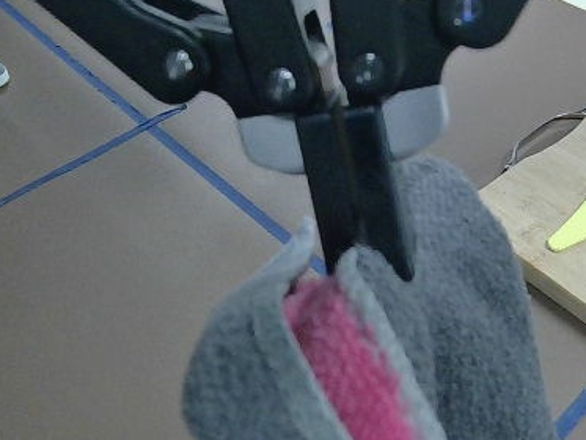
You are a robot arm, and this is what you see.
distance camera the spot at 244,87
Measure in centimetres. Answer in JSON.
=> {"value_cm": 14.4}
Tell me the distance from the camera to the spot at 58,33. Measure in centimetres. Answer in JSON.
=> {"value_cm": 72.6}
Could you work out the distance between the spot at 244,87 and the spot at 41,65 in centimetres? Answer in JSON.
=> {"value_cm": 60.2}
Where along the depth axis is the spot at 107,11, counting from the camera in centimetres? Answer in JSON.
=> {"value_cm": 13.9}
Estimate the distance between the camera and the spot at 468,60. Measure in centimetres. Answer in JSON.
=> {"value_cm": 64.9}
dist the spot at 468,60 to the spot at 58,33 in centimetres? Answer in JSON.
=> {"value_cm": 39.8}
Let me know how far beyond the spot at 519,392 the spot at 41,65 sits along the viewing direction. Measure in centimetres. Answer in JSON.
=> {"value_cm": 52.1}
